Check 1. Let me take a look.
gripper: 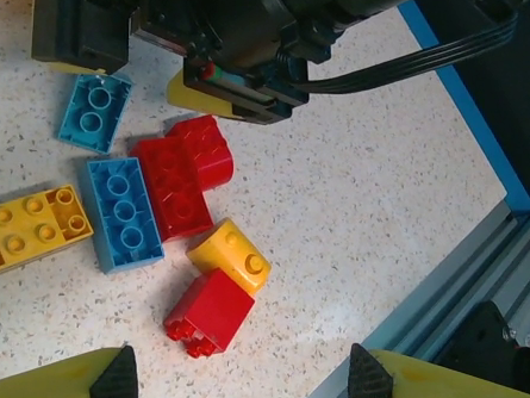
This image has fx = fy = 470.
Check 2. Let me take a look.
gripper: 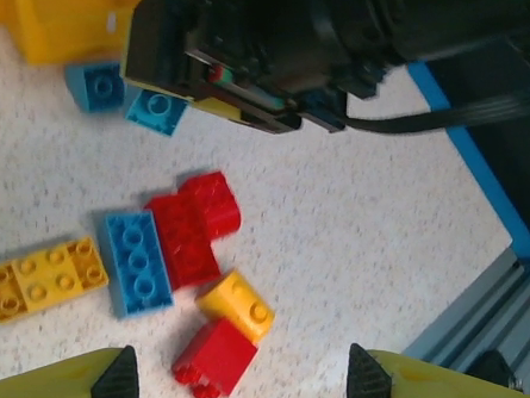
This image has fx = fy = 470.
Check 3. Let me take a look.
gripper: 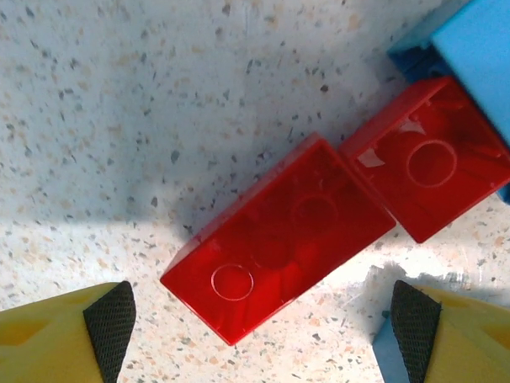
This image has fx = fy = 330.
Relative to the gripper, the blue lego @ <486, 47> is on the right.
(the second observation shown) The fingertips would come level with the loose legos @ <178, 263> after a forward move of 18.8cm.
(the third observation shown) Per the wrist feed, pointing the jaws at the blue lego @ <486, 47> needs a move up.
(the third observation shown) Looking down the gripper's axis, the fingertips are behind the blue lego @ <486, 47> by 0.7cm.
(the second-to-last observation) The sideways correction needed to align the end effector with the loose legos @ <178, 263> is 4.4cm to the left.
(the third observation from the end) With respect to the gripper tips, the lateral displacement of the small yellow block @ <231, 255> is 0.8cm to the left.
